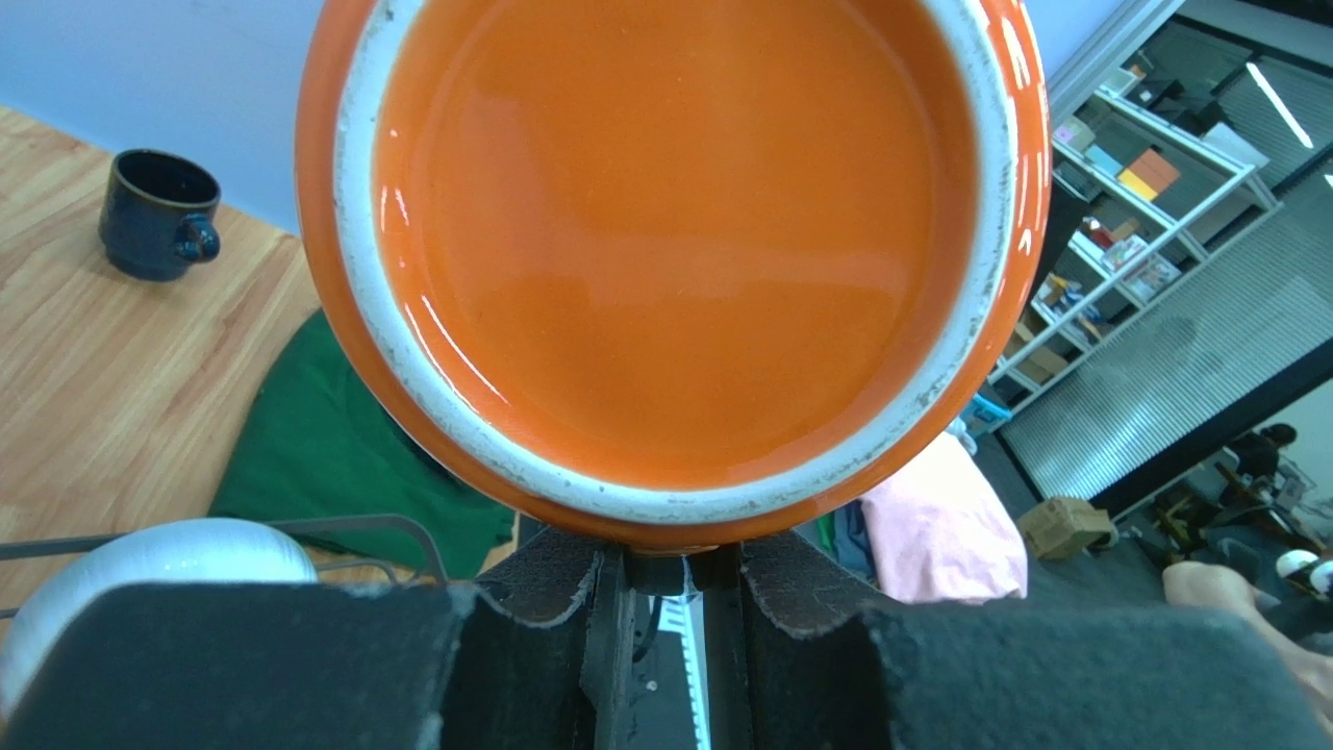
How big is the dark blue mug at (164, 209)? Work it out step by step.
Real size ≈ 9.5 cm
Edge pixels: (150, 279), (176, 156)
Size in the image = sqrt((176 - 150)^2 + (279 - 156)^2) = 126 px
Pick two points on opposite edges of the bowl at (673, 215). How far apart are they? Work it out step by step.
Real size ≈ 8.9 cm
Edge pixels: (313, 275), (1031, 275)
Size in the image = 1031 - 313 = 718 px
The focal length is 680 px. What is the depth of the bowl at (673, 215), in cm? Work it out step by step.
Depth = focal length * real size / size in the image = 680 * 8.9 / 718 = 8.4 cm
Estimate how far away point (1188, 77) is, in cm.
335.8
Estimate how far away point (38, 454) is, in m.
0.387
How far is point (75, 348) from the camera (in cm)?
44.1
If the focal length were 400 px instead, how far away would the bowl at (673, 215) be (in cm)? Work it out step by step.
Depth = focal length * real size / size in the image = 400 * 8.9 / 718 = 5.0 cm
